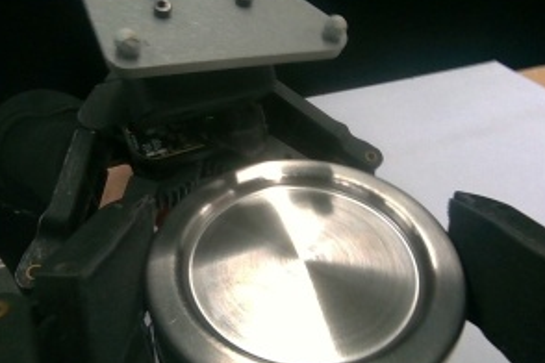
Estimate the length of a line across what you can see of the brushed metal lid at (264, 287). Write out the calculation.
Actual span: about 6.2 cm
Edge pixels: (149, 287), (462, 287)
Span in pixels = 462 - 149 = 313 px
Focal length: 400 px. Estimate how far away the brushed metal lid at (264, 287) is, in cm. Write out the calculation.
Distance from the camera = focal length * actual span / span in pixels = 400 * 6.2 / 313 = 7.9 cm
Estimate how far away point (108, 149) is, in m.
0.14
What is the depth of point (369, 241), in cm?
8.9
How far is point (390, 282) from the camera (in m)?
0.08
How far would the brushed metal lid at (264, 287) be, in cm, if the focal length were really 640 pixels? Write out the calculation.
Distance from the camera = focal length * actual span / span in pixels = 640 * 6.2 / 313 = 12.7 cm
